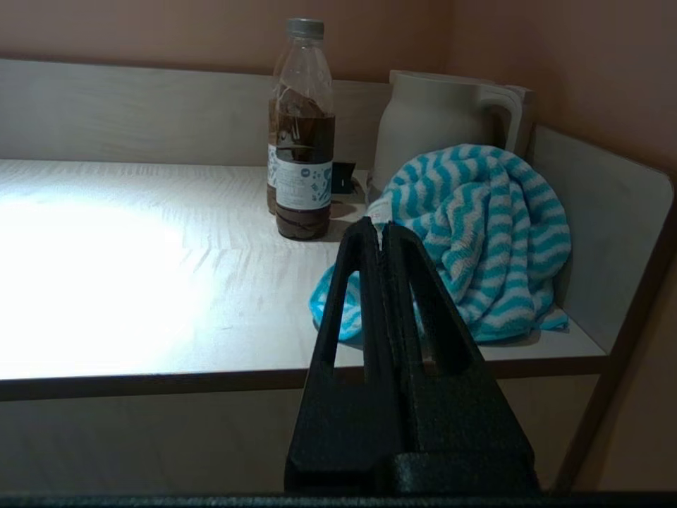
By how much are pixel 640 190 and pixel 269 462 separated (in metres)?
0.366

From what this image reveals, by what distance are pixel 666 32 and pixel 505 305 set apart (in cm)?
24.3

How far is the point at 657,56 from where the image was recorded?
34.6 cm

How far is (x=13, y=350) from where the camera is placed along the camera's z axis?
33.3 cm

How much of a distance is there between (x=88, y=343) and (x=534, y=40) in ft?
1.765

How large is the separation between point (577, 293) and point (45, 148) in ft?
2.594

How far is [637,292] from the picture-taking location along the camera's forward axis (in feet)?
1.141

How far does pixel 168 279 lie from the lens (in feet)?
1.434

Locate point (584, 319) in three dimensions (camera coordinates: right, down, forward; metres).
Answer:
(0.224, 0.060, 0.404)

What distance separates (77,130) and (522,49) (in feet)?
2.182

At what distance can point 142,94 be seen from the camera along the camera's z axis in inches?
28.04

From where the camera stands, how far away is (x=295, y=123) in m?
0.476

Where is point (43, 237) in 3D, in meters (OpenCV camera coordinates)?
(-0.323, -0.018, 0.497)

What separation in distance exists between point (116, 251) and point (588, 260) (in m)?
0.465

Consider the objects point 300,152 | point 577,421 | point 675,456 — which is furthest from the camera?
point 300,152

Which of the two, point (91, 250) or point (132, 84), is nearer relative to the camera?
point (91, 250)

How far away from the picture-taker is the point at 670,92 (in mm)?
336

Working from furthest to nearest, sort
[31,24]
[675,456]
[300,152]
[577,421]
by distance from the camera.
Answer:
[31,24] > [300,152] > [577,421] > [675,456]

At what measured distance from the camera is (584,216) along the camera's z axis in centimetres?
40.0

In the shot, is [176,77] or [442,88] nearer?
[442,88]

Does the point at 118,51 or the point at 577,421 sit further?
the point at 118,51

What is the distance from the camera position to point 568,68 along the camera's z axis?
44.9 cm

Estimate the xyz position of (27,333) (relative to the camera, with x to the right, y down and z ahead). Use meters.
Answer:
(-0.241, 0.062, 0.352)
